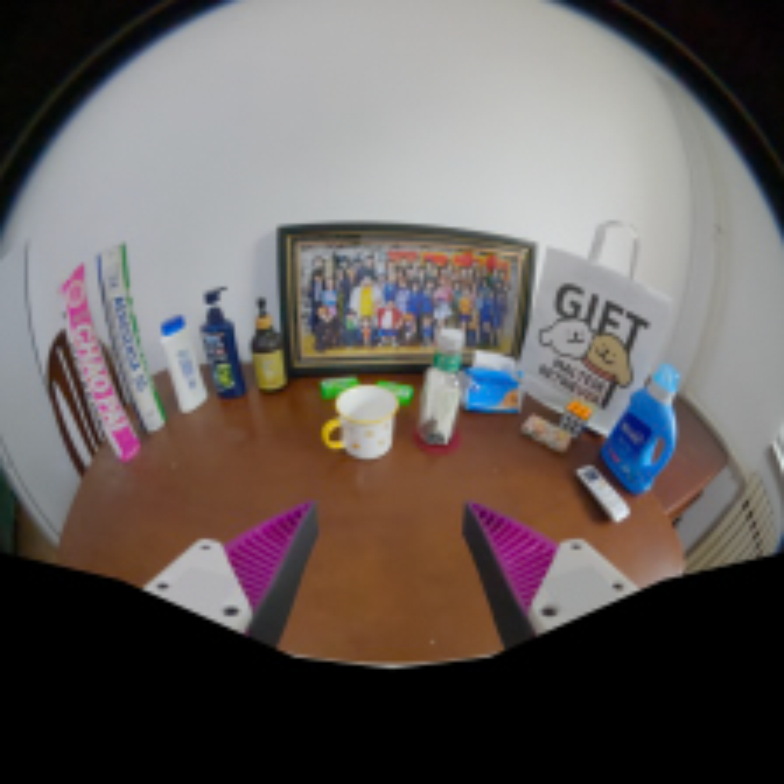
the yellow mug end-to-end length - 0.116 m
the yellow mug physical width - 0.079 m
